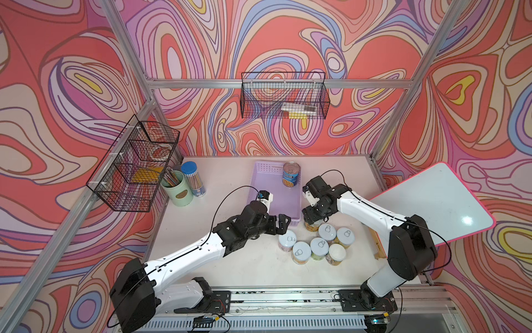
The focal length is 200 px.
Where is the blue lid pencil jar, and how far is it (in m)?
(189, 169), 0.911 m
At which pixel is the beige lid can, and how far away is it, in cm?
(337, 252), 80.3 cm
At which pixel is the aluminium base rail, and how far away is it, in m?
(288, 310), 0.744 m
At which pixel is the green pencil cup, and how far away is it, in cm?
(173, 183), 93.4 cm
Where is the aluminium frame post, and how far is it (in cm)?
(452, 17), 71.4 cm
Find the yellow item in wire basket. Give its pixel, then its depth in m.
(142, 175), 0.728 m
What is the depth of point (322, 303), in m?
0.762
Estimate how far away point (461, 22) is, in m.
0.704
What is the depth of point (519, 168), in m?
0.548
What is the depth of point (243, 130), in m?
1.121
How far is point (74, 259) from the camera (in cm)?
58.9
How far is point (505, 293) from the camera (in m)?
0.578
